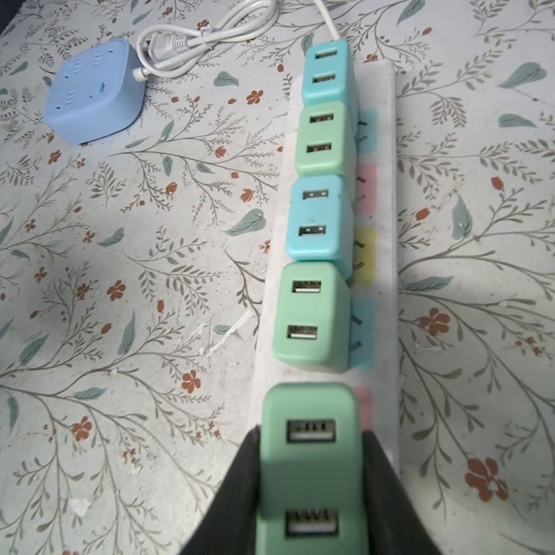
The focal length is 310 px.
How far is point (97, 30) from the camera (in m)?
0.412
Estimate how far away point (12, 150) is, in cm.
36.7
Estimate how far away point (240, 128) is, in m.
0.281
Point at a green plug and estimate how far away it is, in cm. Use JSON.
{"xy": [311, 480], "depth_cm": 7.4}
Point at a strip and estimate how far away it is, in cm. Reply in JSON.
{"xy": [386, 201], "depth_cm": 18.5}
